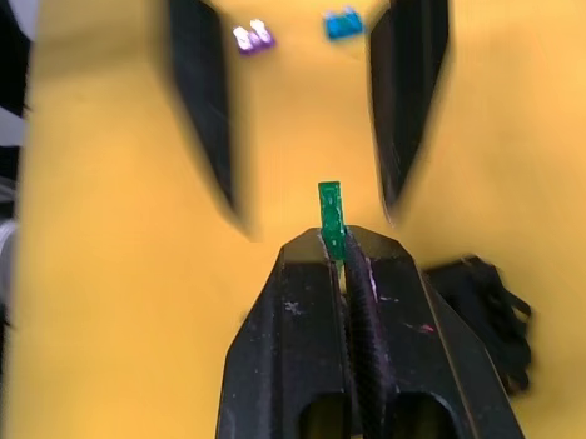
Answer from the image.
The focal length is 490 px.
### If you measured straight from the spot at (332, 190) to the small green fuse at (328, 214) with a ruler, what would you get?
It comes to 0.2 inches.

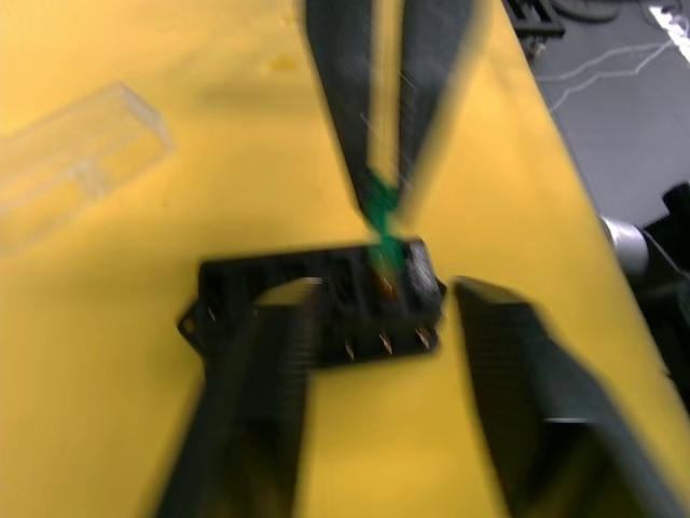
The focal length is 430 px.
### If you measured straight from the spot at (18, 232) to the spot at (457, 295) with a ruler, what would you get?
It comes to 7.7 inches.

